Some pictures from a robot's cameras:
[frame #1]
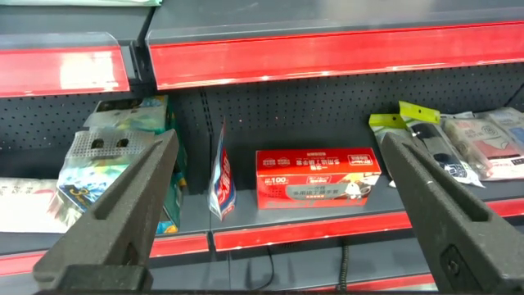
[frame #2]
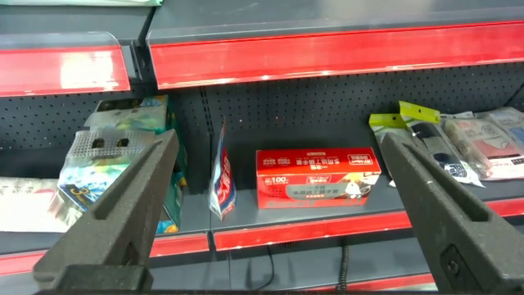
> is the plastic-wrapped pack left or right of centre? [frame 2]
Right
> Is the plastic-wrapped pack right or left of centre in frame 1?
Right
